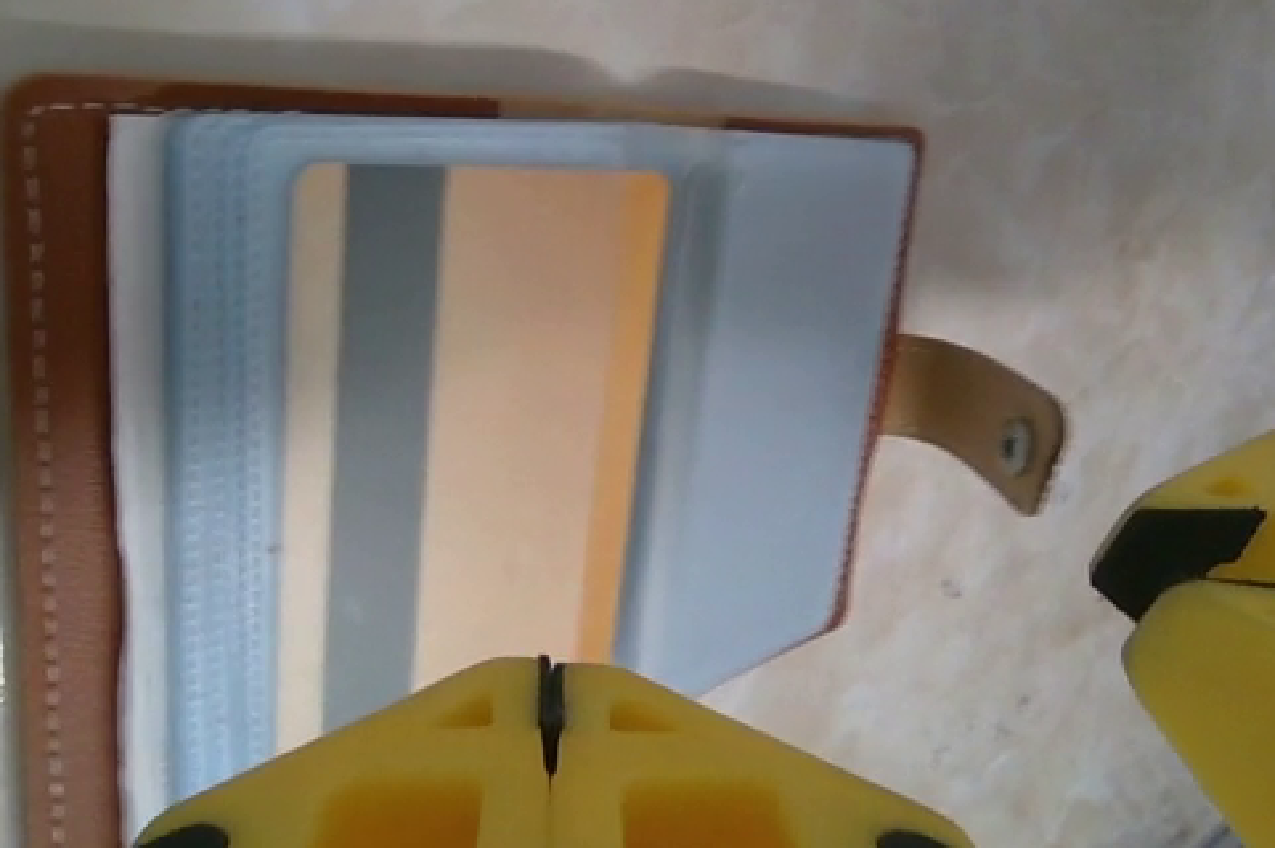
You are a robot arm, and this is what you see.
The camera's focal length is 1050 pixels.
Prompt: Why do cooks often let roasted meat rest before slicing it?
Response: Resting helps the meat keep more of its juices when it is cut.

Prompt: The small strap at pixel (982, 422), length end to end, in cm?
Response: 3.6

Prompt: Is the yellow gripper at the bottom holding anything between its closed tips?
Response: No, the gripper's tips are closed together with nothing visible between them.

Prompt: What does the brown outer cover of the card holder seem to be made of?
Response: Leather or imitation leather

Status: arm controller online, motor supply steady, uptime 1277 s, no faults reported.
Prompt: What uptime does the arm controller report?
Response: The arm controller reports an uptime of 1277 s.

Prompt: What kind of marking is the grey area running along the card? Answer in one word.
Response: Stripe

